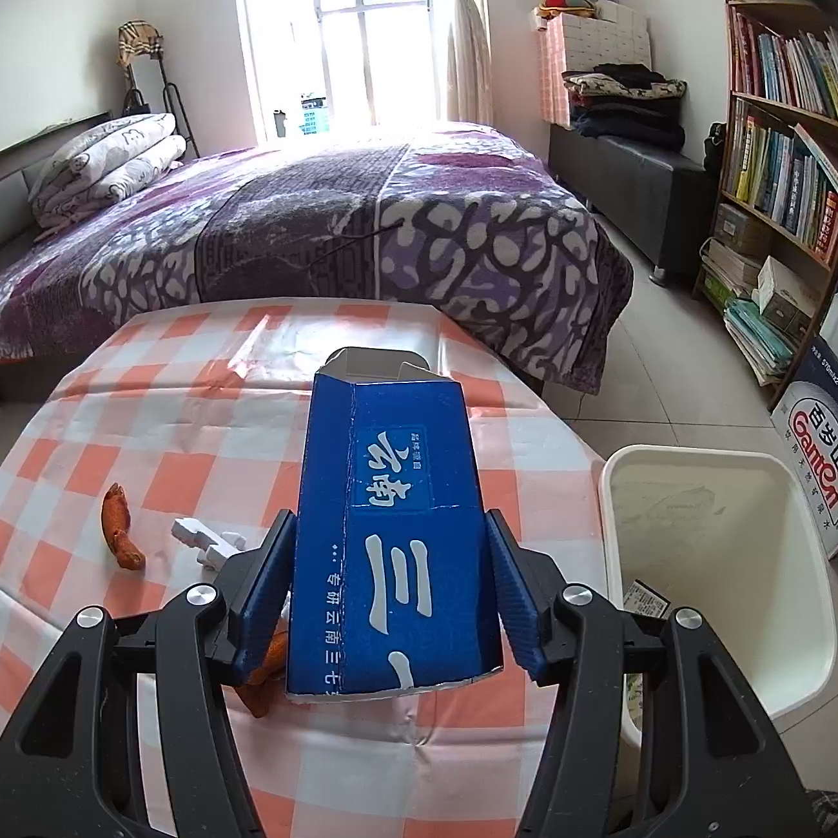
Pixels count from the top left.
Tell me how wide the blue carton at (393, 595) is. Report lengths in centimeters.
5.2 centimeters, roughly.

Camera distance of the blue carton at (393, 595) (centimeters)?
The camera is 9.4 centimeters from the blue carton at (393, 595).

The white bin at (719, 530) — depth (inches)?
Maybe 11.6 inches.

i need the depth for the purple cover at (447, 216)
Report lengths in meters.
The depth is 0.419 meters.

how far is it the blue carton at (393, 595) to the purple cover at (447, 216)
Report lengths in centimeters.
My estimate is 43.6 centimeters.

